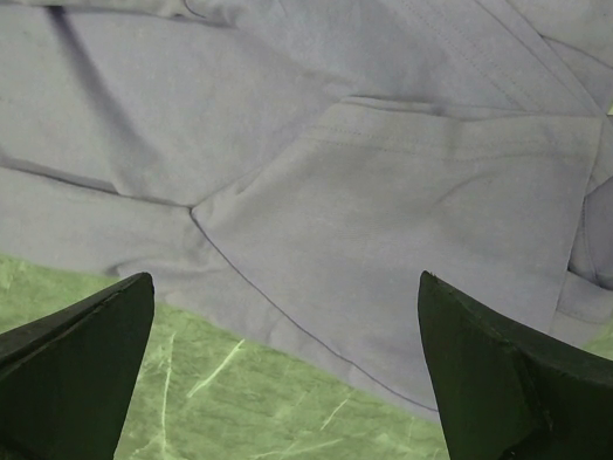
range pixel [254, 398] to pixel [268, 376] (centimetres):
2
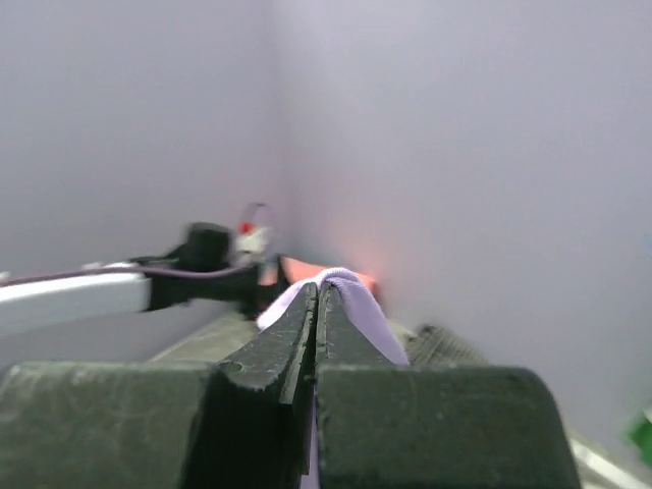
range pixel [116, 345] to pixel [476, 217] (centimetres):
79
